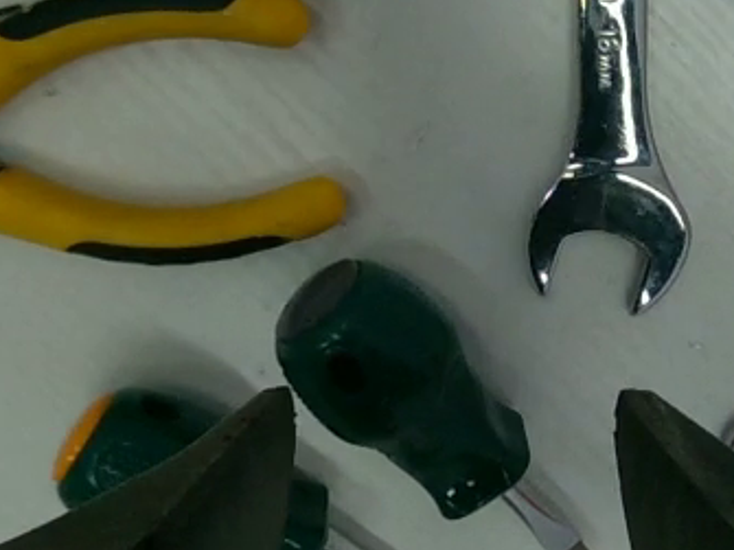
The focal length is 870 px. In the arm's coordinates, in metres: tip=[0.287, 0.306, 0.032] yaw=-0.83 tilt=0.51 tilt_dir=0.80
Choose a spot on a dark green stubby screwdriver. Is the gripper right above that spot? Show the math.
Dark green stubby screwdriver: at (371, 356)
Going straight down, the gripper lands at: (456, 343)
Error right in the image ≈ -0.016 m
Error up in the image ≈ 0.001 m
Image right, in the arm's axes = (cos(yaw), sin(yaw)) = (cos(-0.83), sin(-0.83)) = (0.675, -0.738)
Image up, in the arm's axes = (-sin(yaw), cos(yaw)) = (0.738, 0.675)
Move = error right · image right + error up · image up = -0.016 · (0.675, -0.738) + 0.001 · (0.738, 0.675) = (-0.010, 0.012) m
New position = tip + move = (0.287, 0.306) + (-0.010, 0.012) = (0.277, 0.318) m
Length of the move = √((-0.010)² + 0.012²) = 0.016 m
Lined up (within 0.02 m)? 0.016 < 0.02, so yes
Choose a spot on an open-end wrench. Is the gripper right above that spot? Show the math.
Open-end wrench: at (614, 191)
Going straight down, the gripper lands at: (456, 343)
Error right in the image ≈ 0.033 m
Error up in the image ≈ 0.028 m
Image right, in the arm's axes = (cos(yaw), sin(yaw)) = (cos(-0.83), sin(-0.83)) = (0.675, -0.738)
Image up, in the arm's axes = (-sin(yaw), cos(yaw)) = (0.738, 0.675)
Move = error right · image right + error up · image up = 0.033 · (0.675, -0.738) + 0.028 · (0.738, 0.675) = (0.043, -0.005) m
New position = tip + move = (0.287, 0.306) + (0.043, -0.005) = (0.330, 0.301) m
Length of the move = √(0.043² + (-0.005)²) = 0.043 m
Lined up (within 0.02 m)? 0.043 ≥ 0.02, so no
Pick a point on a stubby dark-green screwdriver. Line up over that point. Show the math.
Stubby dark-green screwdriver: at (128, 432)
Going straight down, the gripper lands at: (456, 343)
Error right in the image ≈ -0.068 m
Error up in the image ≈ -0.018 m
Image right, in the arm's axes = (cos(yaw), sin(yaw)) = (cos(-0.83), sin(-0.83)) = (0.675, -0.738)
Image up, in the arm's axes = (-sin(yaw), cos(yaw)) = (0.738, 0.675)
Move = error right · image right + error up · image up = -0.068 · (0.675, -0.738) + (-0.018) · (0.738, 0.675) = (-0.059, 0.038) m
New position = tip + move = (0.287, 0.306) + (-0.059, 0.038) = (0.228, 0.344) m
Length of the move = √((-0.059)² + 0.038²) = 0.070 m
Lined up before moving (within 0.02 m)? 0.070 ≥ 0.02, so no
